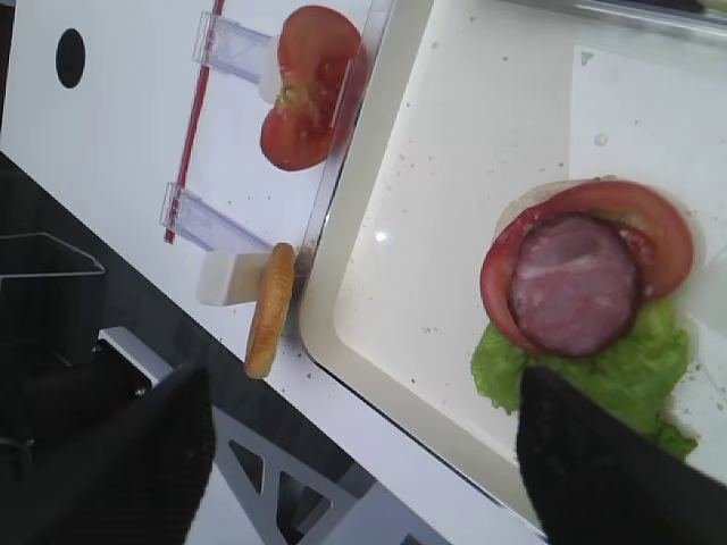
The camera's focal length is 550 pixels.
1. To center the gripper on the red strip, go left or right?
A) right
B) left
B
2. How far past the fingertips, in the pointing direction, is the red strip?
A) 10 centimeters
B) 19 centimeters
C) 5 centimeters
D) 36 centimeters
D
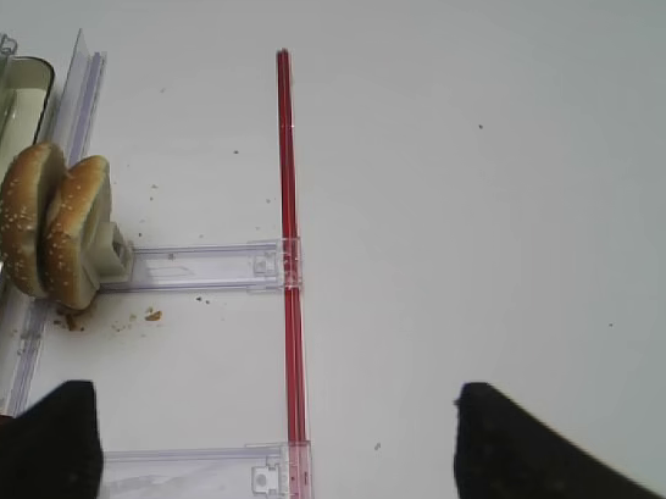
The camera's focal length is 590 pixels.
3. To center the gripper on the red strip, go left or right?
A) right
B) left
A
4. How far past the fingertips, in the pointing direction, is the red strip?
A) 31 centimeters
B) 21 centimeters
B
